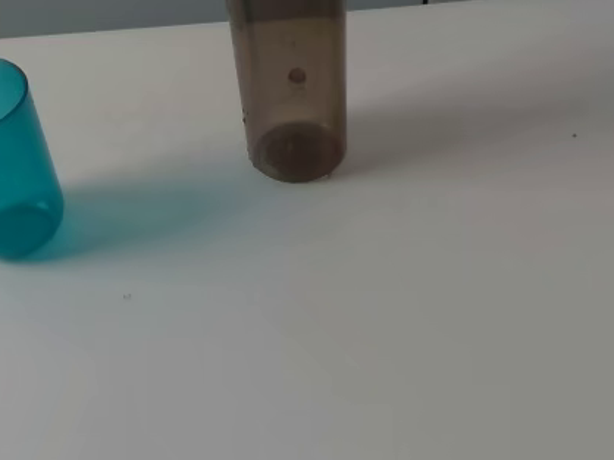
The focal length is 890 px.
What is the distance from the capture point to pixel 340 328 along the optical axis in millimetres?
458

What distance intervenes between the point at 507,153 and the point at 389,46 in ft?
0.435

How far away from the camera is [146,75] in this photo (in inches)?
24.26

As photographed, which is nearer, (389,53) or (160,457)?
(160,457)

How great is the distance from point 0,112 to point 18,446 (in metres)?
0.187

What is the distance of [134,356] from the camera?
1.476 feet

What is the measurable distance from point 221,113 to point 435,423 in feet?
0.869

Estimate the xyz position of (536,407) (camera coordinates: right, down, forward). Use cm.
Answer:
(10.8, 8.4, 42.2)

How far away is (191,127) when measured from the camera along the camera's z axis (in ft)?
1.895

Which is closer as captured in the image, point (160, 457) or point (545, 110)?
point (160, 457)

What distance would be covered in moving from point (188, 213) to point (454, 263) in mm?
156

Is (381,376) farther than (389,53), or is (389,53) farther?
(389,53)

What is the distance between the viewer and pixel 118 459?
40.9 centimetres

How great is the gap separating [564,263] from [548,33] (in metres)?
0.220

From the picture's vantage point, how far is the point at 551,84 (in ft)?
1.955

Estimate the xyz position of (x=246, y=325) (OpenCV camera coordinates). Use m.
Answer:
(-0.032, 0.050, 0.462)

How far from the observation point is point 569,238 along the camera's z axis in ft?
1.634

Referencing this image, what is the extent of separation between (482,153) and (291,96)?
0.129 metres

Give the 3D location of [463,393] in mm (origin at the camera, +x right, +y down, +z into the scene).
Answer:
(75, 78, 428)

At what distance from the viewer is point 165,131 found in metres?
0.575

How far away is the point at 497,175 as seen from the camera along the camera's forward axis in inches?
21.08
